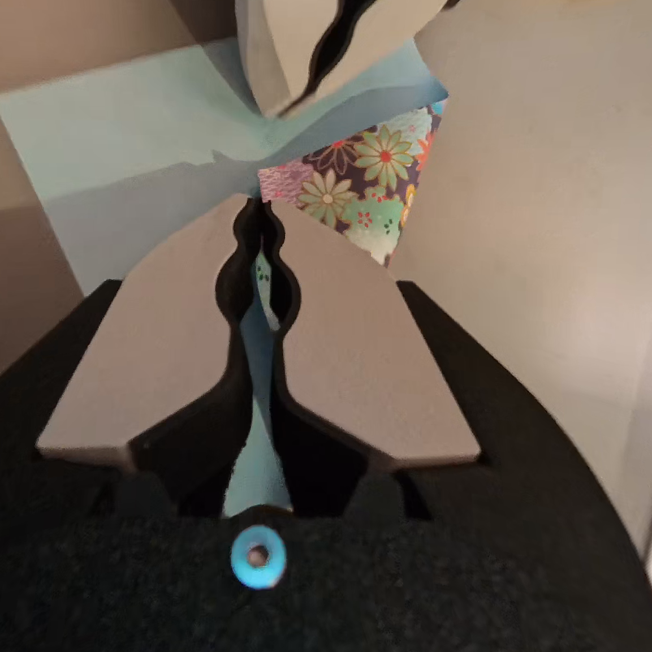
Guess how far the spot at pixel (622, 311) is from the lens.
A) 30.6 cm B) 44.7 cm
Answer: A
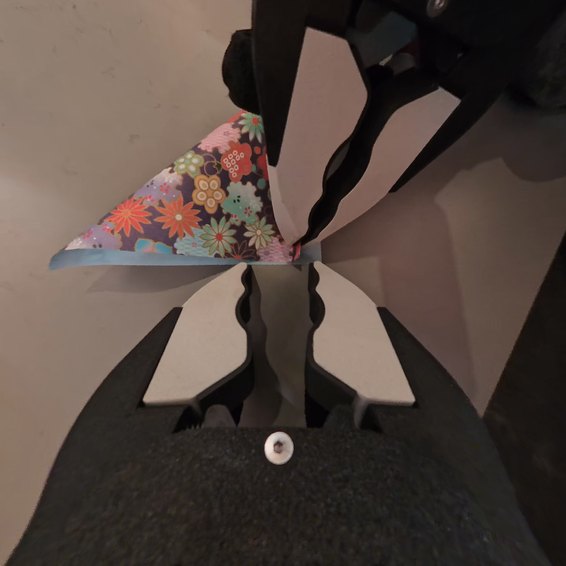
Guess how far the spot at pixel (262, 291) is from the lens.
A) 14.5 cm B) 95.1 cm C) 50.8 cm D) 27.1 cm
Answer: A
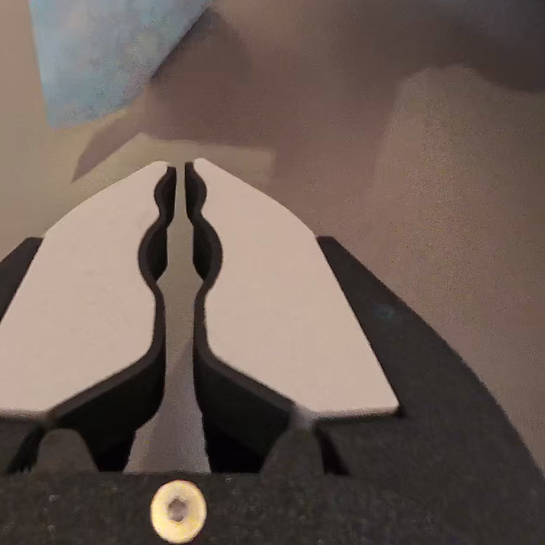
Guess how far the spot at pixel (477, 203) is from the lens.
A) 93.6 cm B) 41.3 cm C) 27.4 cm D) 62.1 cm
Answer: C
